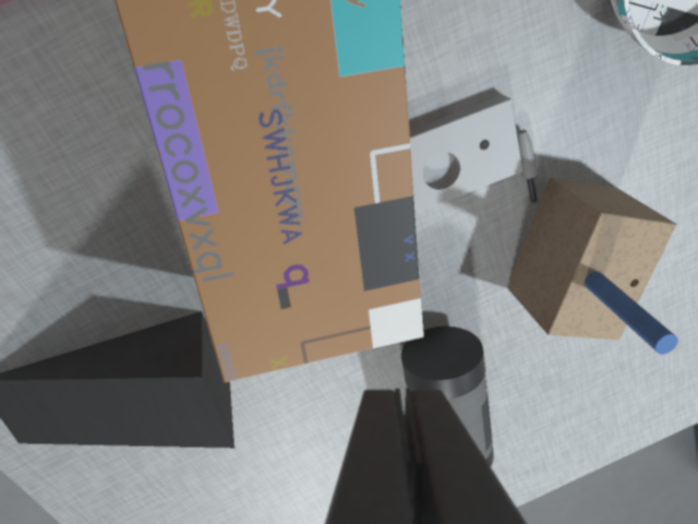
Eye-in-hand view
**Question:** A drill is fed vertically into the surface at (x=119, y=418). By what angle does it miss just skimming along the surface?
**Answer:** 65 degrees

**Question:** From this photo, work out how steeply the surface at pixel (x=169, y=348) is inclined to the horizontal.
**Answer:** 90 degrees

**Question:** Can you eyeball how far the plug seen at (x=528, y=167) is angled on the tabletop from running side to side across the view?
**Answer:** 71 degrees

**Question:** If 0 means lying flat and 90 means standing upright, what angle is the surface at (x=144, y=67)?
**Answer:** 0 degrees

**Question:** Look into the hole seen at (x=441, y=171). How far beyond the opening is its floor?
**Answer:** 0.6 centimeters

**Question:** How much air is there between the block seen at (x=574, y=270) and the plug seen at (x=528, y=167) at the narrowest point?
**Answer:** 0.6 centimeters

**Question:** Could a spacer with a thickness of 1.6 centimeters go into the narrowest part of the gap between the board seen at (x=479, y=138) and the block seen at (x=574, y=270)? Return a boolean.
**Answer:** True

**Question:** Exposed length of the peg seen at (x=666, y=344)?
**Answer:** 6.0 centimeters

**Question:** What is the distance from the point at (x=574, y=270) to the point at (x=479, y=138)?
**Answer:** 8.8 centimeters

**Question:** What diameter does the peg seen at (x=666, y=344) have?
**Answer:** 1.1 centimeters

